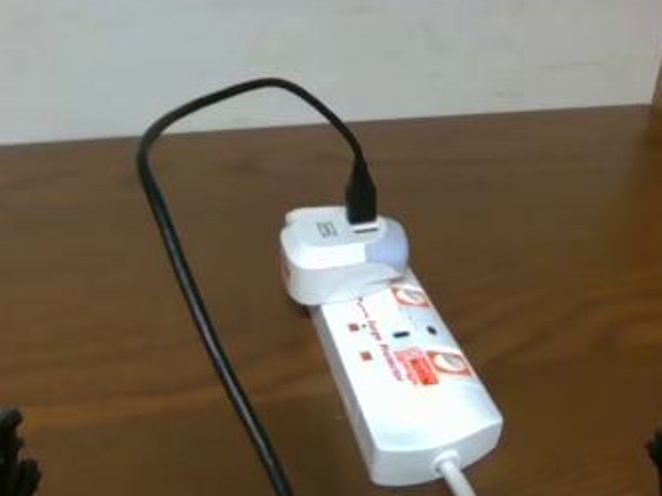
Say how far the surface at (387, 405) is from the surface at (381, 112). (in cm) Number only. 41.6
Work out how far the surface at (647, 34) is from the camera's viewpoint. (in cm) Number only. 67.5
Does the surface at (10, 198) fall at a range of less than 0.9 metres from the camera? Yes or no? yes
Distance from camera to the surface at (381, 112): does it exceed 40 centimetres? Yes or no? yes
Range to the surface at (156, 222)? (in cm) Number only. 46.2
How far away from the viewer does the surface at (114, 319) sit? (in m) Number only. 0.377
